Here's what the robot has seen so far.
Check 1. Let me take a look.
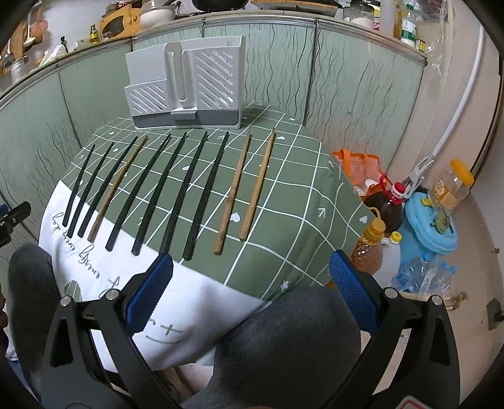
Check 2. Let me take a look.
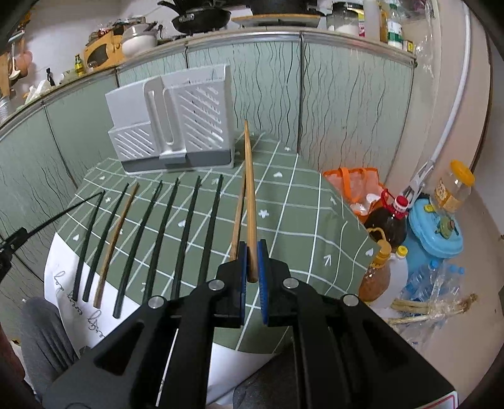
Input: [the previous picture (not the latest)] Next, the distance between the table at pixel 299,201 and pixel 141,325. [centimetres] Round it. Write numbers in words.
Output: twenty-one centimetres
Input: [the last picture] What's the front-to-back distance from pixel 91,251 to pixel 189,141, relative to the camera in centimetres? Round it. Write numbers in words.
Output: ten centimetres
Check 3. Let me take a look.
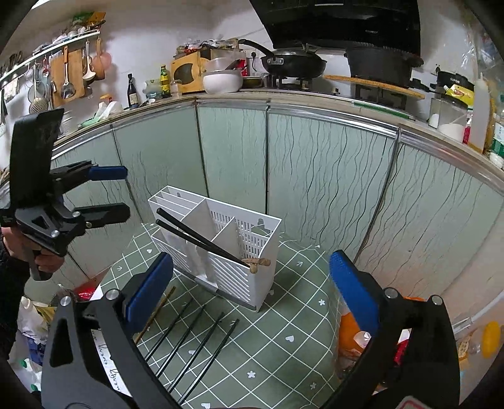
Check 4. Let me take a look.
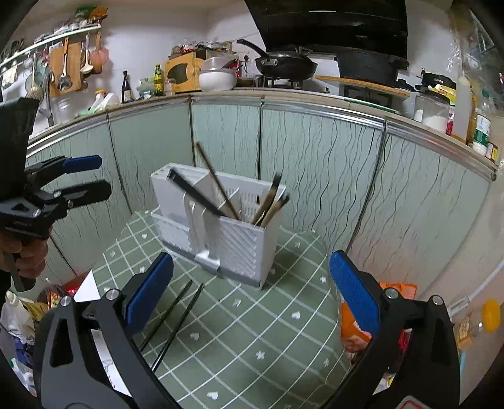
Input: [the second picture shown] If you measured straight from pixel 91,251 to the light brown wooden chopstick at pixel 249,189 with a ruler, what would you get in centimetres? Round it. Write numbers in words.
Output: twenty-six centimetres
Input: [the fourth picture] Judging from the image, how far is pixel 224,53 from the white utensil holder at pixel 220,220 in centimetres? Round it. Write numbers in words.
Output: one hundred twenty-nine centimetres
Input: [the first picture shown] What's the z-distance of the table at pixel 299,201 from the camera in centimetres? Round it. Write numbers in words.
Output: twenty-three centimetres
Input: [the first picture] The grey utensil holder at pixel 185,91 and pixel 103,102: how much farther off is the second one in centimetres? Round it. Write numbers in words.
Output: thirty-five centimetres
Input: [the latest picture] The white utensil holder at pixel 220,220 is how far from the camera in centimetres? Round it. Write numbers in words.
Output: twenty-seven centimetres
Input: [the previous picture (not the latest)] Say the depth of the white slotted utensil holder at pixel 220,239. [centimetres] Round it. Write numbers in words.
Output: thirty centimetres
